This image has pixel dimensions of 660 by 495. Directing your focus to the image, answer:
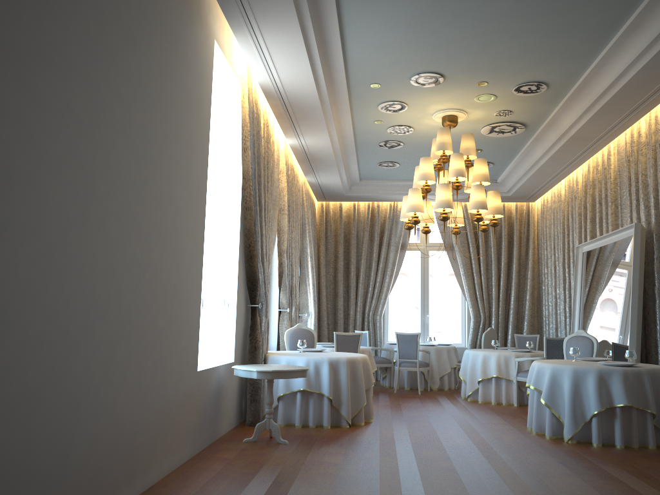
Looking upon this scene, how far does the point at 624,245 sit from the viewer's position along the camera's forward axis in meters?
7.90

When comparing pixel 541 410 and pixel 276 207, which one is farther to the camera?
pixel 276 207

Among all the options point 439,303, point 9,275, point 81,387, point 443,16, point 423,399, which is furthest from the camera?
point 439,303

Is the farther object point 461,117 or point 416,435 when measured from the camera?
point 461,117

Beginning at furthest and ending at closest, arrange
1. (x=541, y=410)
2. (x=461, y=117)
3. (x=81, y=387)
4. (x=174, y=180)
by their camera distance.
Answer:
(x=461, y=117) > (x=541, y=410) > (x=174, y=180) > (x=81, y=387)

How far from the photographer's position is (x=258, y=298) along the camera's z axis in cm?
725

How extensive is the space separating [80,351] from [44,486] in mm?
710

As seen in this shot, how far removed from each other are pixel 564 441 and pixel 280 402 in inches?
128

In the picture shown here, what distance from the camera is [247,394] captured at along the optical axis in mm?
6924

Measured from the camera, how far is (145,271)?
13.5 ft

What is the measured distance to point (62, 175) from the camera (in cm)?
303

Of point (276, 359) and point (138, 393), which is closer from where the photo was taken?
point (138, 393)

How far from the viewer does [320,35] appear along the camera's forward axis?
5997 mm

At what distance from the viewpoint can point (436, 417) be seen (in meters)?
7.74

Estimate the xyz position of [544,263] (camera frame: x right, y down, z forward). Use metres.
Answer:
(4.61, 0.35, 12.30)

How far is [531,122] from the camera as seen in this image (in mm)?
8630

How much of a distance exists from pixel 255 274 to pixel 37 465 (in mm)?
4420

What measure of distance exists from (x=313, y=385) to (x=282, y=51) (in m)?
3.82

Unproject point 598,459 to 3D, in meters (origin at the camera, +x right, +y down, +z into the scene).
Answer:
(2.58, 2.04, 5.50)

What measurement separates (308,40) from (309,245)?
6.14m

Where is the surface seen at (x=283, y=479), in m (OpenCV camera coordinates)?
(-0.37, 1.85, 4.55)

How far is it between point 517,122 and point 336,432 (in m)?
5.32

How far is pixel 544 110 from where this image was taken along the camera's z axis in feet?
26.8
